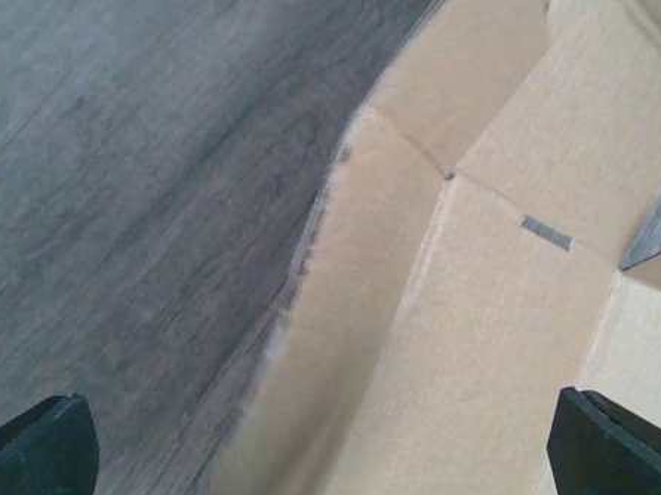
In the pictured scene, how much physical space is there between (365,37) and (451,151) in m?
0.169

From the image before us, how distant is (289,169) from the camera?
0.842 feet

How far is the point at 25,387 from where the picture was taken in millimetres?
231

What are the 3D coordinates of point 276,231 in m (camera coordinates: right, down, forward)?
(-0.023, -0.007, 0.250)

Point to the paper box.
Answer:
(463, 303)

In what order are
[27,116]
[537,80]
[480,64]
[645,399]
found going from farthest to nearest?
1. [27,116]
2. [645,399]
3. [537,80]
4. [480,64]

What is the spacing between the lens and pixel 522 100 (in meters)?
0.139

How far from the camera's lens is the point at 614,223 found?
187 millimetres

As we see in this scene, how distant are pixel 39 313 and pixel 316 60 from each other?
165mm

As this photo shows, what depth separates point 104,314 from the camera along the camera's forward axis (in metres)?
0.239

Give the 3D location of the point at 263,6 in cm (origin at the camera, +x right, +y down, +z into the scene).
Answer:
(-3.3, -11.7, 27.5)

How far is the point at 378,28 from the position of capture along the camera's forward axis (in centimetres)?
27.4

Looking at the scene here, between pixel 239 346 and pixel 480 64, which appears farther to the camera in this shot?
pixel 239 346

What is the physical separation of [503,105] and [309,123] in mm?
139

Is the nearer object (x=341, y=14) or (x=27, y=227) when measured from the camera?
(x=27, y=227)

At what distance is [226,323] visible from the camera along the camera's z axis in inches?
9.46

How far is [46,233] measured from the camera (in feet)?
0.806

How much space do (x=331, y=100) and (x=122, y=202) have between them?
10.4 cm
